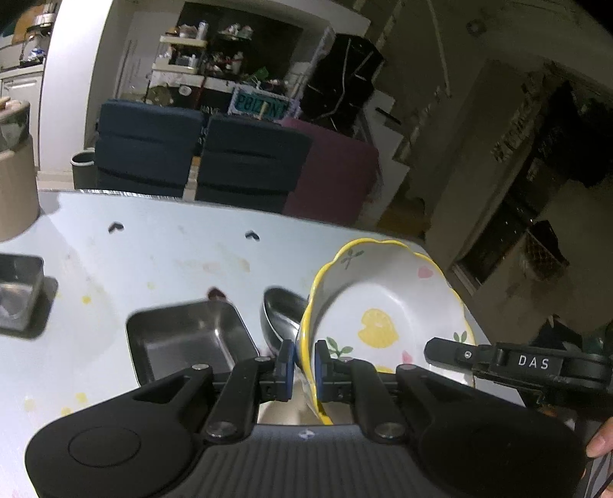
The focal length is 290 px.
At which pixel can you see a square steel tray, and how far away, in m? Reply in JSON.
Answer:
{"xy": [188, 341], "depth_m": 0.327}

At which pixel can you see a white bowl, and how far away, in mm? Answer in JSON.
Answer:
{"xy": [383, 307], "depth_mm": 198}

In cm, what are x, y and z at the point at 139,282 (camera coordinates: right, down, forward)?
(-23.5, 0.7, 35.7)

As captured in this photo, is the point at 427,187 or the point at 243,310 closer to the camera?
the point at 243,310

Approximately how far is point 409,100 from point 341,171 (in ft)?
2.691

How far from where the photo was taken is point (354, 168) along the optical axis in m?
1.995

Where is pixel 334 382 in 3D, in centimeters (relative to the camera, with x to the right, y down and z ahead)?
(1.0, 3.8, 9.9)

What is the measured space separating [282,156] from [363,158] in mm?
1218

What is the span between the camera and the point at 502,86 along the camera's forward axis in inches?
65.76

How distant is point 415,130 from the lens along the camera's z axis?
6.549ft

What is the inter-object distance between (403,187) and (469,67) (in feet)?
4.695

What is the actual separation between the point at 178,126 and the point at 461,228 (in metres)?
2.537

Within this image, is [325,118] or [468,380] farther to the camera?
[325,118]

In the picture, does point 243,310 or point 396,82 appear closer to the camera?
point 243,310

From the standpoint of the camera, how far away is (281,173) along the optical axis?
100.8cm

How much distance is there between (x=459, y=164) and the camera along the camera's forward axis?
2337mm

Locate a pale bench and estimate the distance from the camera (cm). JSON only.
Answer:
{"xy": [161, 245], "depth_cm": 42.4}

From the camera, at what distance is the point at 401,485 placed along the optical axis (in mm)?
44

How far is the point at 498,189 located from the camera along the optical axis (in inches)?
79.16

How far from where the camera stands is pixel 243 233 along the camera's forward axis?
53.0 cm

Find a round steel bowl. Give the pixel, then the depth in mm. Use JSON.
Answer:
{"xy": [282, 314], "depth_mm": 386}
